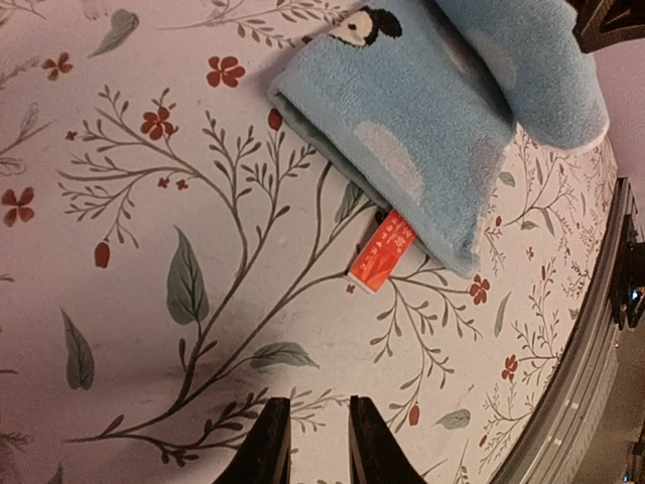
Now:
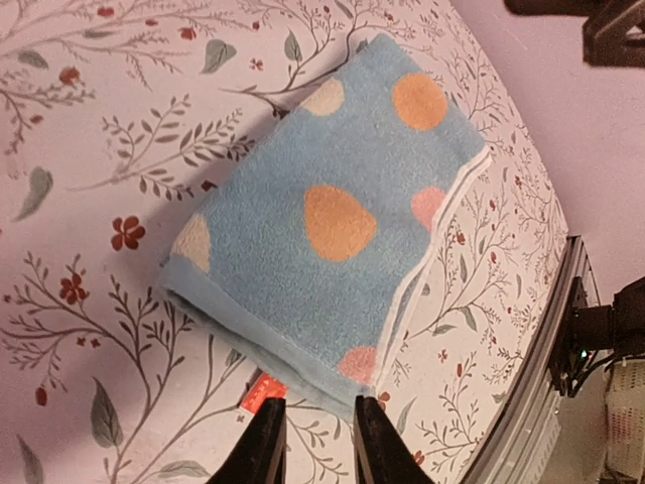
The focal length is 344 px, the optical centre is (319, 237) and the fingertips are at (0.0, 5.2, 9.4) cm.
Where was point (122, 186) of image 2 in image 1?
[218, 29]
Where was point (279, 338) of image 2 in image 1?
[395, 184]
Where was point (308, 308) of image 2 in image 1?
[421, 151]
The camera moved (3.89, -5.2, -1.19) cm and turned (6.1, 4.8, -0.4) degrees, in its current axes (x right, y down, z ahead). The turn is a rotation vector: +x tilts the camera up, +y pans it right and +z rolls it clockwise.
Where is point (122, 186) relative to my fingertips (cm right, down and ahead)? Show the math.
Match in image 1: (218, 29)
Lens distortion: too large to triangulate
Depth: about 14.2 cm
Right of the camera: about -9.2 cm
Down from the camera: about -2.4 cm
Offset = (right, down, depth) - fingertips = (-9.2, -2.4, 14.2) - (0.0, 5.2, 9.4) = (-9.2, -7.6, 4.8) cm
Would closing now pinch that exact spot? no
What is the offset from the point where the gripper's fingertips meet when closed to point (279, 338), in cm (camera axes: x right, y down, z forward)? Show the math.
Match in image 1: (395, 184)
Lens distortion: small
Without the rotation = (395, 184) rotated by (-6.1, -4.8, 0.4) degrees = (365, 222)
Parallax in y = 222 - 338 = -116 px
Pixels from centre = 222 - 237 = -15 px
Depth = (focal length * move down - pixels from centre * move ahead) / parallax = (344 * (-5.2) - (-15) * (-1.19)) / (-116) = (-1788.8 - 17.85) / (-116) = -1806.65 / (-116) = 15.6 cm
Right of the camera = (x - centre x) * depth / focal length = (279 - 319) * 15.6 / 344 = -1.8 cm
Down from the camera = (y - centre y) * depth / focal length = (338 - 237) * 15.6 / 344 = 4.6 cm
Offset = (right, down, depth) - fingertips = (-1.8, 4.6, 15.6) - (0.0, 5.2, 9.4) = (-1.8, -0.6, 6.2) cm
Would closing now pinch that exact spot? no
